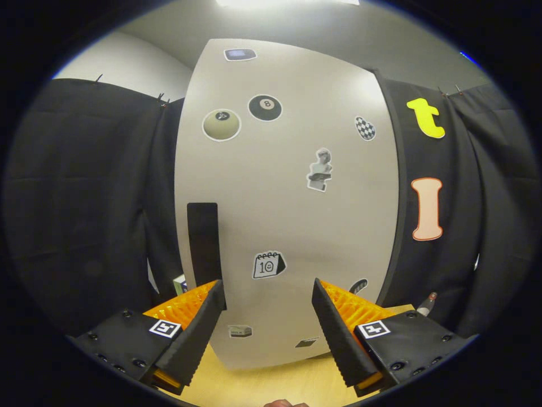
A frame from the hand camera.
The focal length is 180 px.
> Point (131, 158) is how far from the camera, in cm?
69.7 centimeters
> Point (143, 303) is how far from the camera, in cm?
65.6 centimeters
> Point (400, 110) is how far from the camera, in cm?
58.5 centimeters
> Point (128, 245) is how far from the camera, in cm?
66.5 centimeters
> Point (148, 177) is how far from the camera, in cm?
78.5 centimeters
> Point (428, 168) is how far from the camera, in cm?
55.8 centimeters
